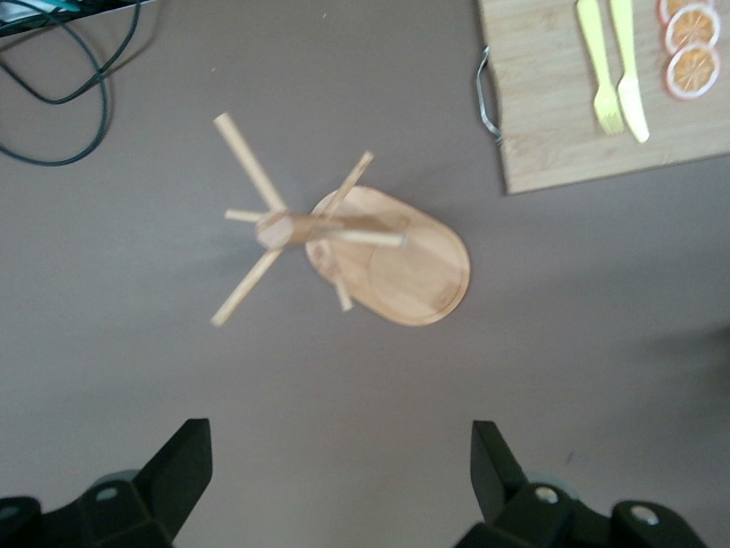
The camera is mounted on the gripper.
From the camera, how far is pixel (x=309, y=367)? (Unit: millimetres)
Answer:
596 mm
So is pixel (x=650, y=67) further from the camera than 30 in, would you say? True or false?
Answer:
false
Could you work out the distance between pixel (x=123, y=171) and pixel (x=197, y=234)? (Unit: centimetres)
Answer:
12.8 cm
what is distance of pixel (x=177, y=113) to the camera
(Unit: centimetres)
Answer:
56.7 cm
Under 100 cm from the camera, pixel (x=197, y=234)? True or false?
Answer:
true
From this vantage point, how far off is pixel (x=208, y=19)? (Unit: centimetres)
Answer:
55.0 cm
